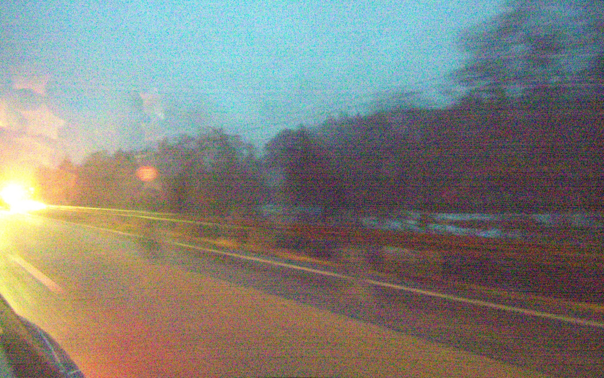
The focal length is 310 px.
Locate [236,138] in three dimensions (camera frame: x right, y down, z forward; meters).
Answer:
(-10.78, -8.52, 55.45)

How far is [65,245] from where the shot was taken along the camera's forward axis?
30.3ft

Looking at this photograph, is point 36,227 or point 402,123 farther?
point 402,123

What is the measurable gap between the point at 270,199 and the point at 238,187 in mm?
12159

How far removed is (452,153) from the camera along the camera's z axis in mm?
24802

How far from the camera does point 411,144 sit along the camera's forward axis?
80.6 feet

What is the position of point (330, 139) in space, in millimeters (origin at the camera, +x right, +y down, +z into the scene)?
(3304, -4691, 31333)

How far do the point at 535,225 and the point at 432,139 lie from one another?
1005 centimetres

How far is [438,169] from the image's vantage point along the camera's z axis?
2592 centimetres

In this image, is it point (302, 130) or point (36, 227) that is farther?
point (302, 130)

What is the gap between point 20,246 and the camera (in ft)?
29.5

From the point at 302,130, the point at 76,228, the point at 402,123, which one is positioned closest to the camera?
the point at 76,228

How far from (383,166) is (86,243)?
23.4 metres

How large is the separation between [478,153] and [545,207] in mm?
8749

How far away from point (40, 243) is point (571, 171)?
74.0ft

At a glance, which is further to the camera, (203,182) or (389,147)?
(203,182)

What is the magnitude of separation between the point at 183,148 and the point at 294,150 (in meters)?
25.6

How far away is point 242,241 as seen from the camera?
117 ft

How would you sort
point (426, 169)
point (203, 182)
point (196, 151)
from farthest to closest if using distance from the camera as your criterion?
1. point (203, 182)
2. point (196, 151)
3. point (426, 169)

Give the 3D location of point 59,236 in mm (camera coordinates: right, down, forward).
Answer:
(-8621, 1707, 11385)

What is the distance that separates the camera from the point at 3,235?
11.9 meters

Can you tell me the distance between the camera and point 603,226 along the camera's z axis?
60.9ft

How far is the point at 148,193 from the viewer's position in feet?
154
